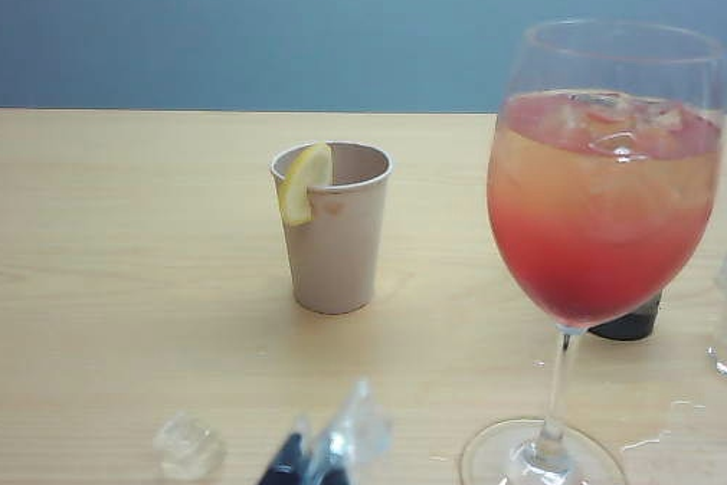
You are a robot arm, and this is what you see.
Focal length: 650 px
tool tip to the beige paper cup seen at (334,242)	29.2 cm
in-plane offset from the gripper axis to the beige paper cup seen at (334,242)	left by 1.6 cm / down by 13.1 cm
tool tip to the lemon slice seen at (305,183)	27.7 cm
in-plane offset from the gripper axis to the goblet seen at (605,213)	right by 8.1 cm / down by 2.4 cm
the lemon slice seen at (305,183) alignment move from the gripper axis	left by 3.1 cm / down by 9.1 cm
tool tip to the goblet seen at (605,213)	14.1 cm
